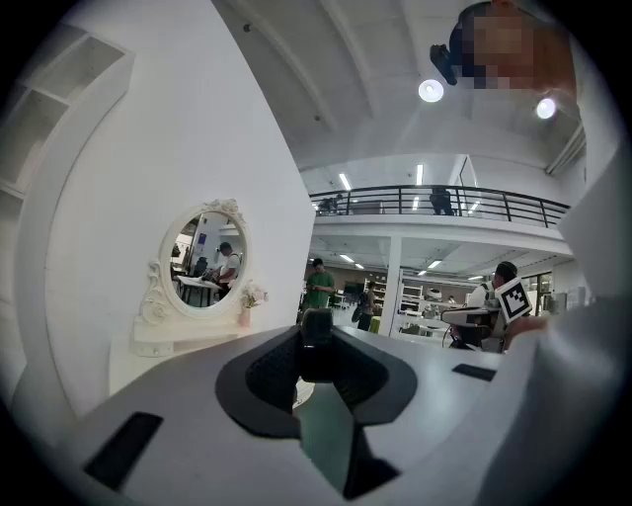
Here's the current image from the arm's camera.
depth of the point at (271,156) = 1048 millimeters
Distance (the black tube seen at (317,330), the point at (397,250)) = 3129 millimeters
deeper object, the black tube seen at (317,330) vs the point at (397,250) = the point at (397,250)
